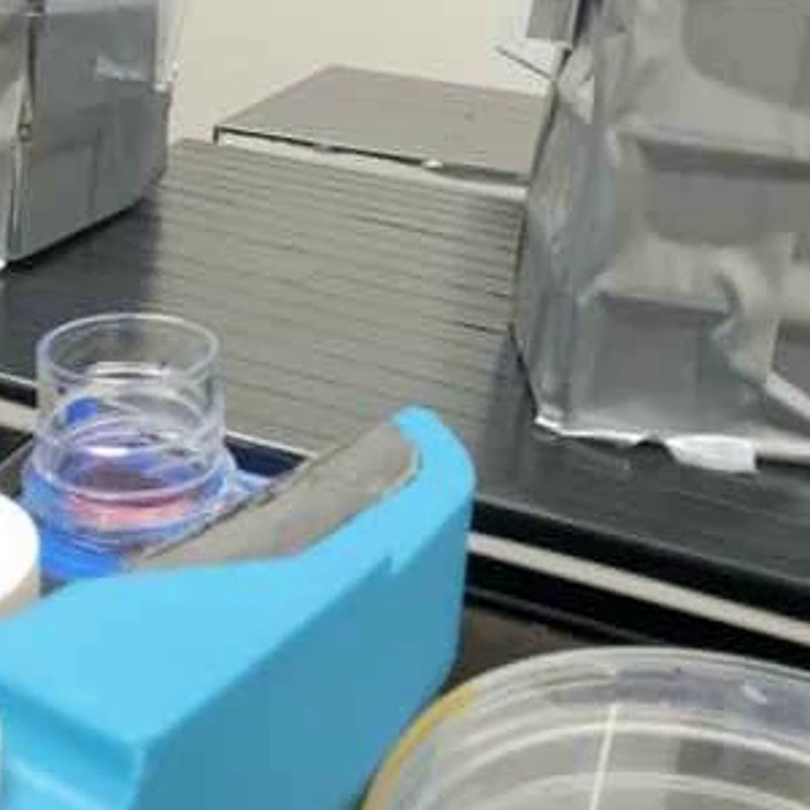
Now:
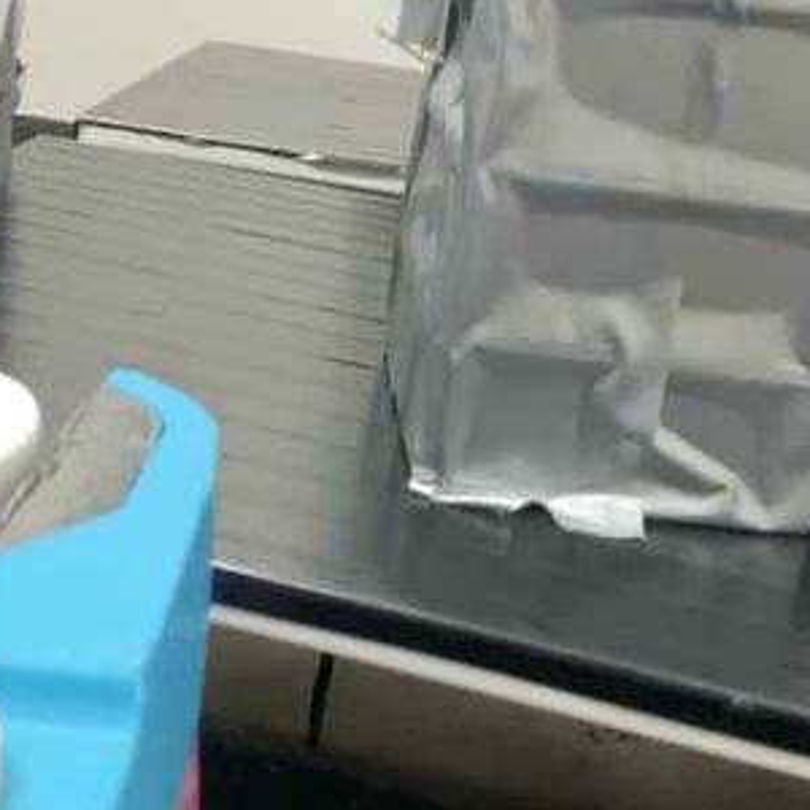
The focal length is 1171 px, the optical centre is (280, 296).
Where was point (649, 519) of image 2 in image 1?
[760, 458]
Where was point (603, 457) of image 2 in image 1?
[717, 400]
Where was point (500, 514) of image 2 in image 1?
[622, 447]
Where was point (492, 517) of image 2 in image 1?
[615, 450]
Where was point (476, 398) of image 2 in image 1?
[601, 340]
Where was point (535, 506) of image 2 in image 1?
[654, 442]
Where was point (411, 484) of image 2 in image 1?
[539, 420]
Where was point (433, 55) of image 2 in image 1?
[563, 43]
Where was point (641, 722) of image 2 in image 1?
[751, 617]
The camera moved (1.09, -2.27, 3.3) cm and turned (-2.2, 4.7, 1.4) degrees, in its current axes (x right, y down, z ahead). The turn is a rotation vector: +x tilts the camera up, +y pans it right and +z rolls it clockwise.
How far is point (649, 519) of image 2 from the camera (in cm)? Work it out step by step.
In image 1: (760, 458)
Lens distortion: small
Corrected for the turn = (760, 458) rotated by (2.2, -4.7, -1.4) degrees = (653, 398)
Parallax in y = 398 - 519 = -121 px
Pixels from centre = 398 - 296 = 102 px
Depth = (focal length * move down - pixels from centre * move ahead) / parallax = (1171 * (-2.27) - 102 * 3.3) / (-121) = (-2658.17 - 336.6) / (-121) = -2994.77 / (-121) = 24.8 cm
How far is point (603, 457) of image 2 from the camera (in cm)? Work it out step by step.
In image 1: (717, 400)
Lens distortion: small
Corrected for the turn = (717, 400) rotated by (2.2, -4.7, -1.4) degrees = (611, 343)
Parallax in y = 343 - 457 = -114 px
Pixels from centre = 343 - 296 = 47 px
Depth = (focal length * move down - pixels from centre * move ahead) / parallax = (1171 * (-2.27) - 47 * 3.3) / (-114) = (-2658.17 - 155.1) / (-114) = -2813.27 / (-114) = 24.7 cm
